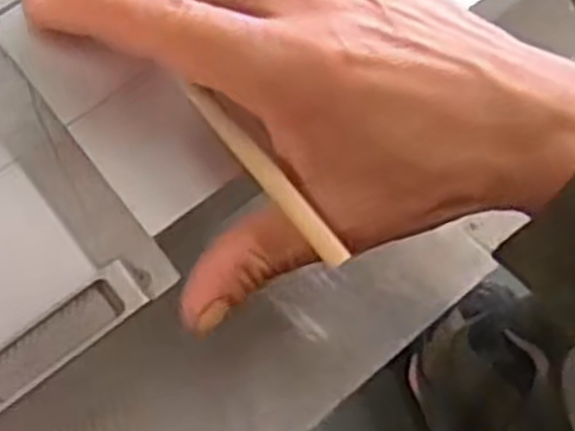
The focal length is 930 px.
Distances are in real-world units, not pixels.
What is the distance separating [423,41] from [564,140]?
5.2cm

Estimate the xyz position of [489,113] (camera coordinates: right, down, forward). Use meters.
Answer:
(0.060, -0.031, 0.286)

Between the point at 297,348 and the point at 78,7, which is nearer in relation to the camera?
the point at 78,7

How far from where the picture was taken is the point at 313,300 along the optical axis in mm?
411

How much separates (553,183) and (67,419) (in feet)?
0.71

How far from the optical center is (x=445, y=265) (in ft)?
1.40

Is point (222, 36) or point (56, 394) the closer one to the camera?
point (222, 36)

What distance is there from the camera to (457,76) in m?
0.28

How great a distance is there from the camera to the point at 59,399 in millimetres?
385

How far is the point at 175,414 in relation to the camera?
389mm

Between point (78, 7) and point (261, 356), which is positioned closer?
point (78, 7)

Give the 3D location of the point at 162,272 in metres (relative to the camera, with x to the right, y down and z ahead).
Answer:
(-0.041, 0.019, 0.302)

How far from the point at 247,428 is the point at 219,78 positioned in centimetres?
17.2

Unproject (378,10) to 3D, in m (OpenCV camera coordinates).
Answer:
(0.028, -0.064, 0.290)

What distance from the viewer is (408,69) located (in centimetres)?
27.9

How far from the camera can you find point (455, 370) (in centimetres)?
68.9

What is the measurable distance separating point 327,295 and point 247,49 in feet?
0.54

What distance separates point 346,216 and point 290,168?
0.92 inches

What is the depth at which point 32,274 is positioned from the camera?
0.30 metres

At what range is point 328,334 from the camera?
41.0cm

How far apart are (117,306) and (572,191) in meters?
0.15
